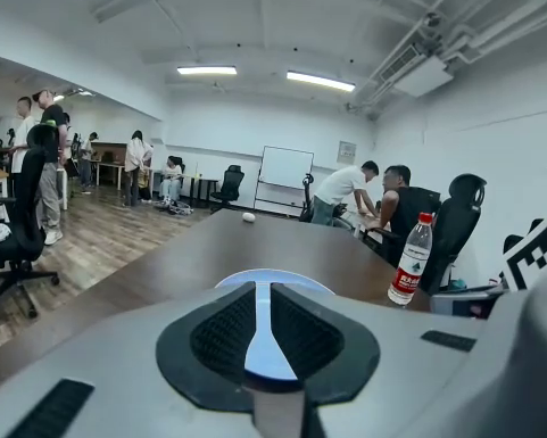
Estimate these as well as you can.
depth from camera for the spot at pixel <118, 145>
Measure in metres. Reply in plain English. The distance from the camera to the spot at pixel <118, 145> is 3.79 m.
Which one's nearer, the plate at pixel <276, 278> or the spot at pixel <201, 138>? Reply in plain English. Weighing the plate at pixel <276, 278> against the spot at pixel <201, 138> for camera distance, the nearer is the plate at pixel <276, 278>.
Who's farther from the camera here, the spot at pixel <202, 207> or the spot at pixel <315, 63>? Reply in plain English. In terms of distance to the camera, between the spot at pixel <202, 207> and the spot at pixel <315, 63> the larger belongs to the spot at pixel <202, 207>.
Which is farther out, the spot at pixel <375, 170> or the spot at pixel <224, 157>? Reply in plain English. Checking the spot at pixel <375, 170> against the spot at pixel <224, 157>, the farther from the camera turns out to be the spot at pixel <224, 157>.
